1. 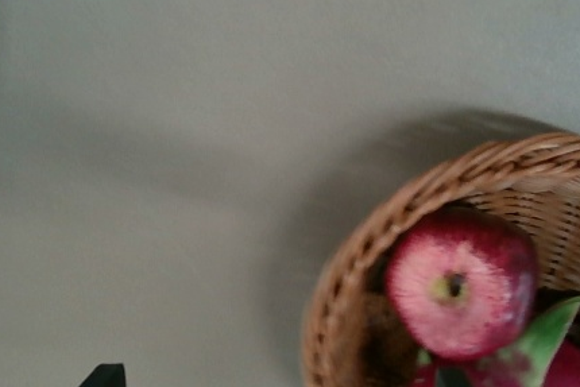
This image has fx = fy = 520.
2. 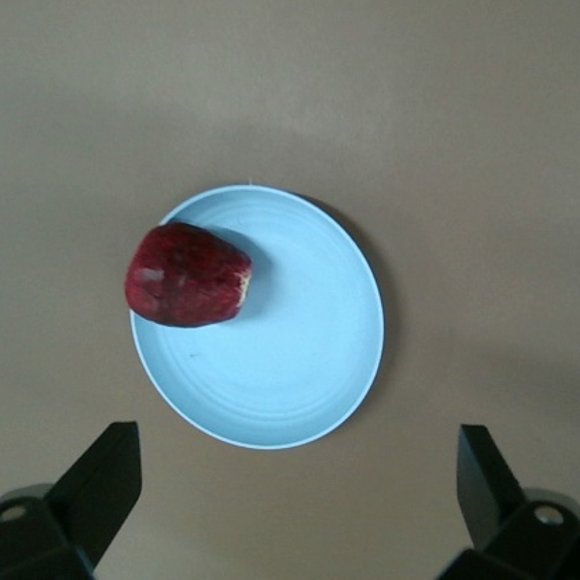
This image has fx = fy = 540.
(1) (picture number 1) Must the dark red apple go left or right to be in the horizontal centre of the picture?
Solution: Left.
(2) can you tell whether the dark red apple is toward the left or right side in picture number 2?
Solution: Left.
